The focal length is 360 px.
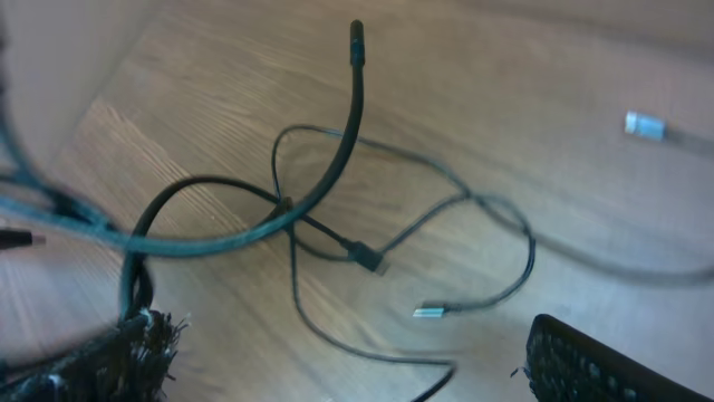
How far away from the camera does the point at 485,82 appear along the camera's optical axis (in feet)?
1.289

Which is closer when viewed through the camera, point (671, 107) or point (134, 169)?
point (671, 107)

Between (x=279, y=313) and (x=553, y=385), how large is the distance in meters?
0.361

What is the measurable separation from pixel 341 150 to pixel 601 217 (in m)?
0.268

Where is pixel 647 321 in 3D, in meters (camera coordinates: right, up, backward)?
(0.231, -0.096, -0.281)

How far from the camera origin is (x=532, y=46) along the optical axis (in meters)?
0.384

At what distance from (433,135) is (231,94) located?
0.325 meters

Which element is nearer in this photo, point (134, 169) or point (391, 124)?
point (391, 124)

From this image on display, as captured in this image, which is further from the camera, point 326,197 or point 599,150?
point 326,197

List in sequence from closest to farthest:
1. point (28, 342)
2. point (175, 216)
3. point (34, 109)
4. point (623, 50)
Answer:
point (623, 50), point (175, 216), point (28, 342), point (34, 109)

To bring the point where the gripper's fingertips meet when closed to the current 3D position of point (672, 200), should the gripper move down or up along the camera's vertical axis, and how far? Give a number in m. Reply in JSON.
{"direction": "up", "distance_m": 0.034}

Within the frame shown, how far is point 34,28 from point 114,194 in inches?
12.48

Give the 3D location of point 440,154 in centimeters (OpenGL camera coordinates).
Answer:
(9.3, 4.8, -39.0)

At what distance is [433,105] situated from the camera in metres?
0.410

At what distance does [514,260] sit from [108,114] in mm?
724

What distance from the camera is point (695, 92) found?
1.028 ft

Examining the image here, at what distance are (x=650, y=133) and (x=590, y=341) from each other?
332 millimetres

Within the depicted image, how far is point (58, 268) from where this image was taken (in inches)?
23.49

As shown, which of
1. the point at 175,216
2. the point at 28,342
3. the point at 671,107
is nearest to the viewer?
the point at 671,107

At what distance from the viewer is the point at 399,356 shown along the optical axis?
34.6 cm

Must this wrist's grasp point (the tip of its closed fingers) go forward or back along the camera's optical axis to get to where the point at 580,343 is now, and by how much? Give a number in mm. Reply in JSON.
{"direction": "back", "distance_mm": 19}

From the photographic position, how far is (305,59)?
1.671 feet

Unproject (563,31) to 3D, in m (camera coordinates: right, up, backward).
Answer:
(0.220, 0.175, -0.374)

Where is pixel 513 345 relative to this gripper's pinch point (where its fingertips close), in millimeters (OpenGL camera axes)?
(139, -92, -217)

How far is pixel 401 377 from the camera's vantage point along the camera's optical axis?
0.340 m

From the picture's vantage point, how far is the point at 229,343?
1.394 ft

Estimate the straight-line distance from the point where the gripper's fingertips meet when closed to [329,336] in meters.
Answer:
0.305
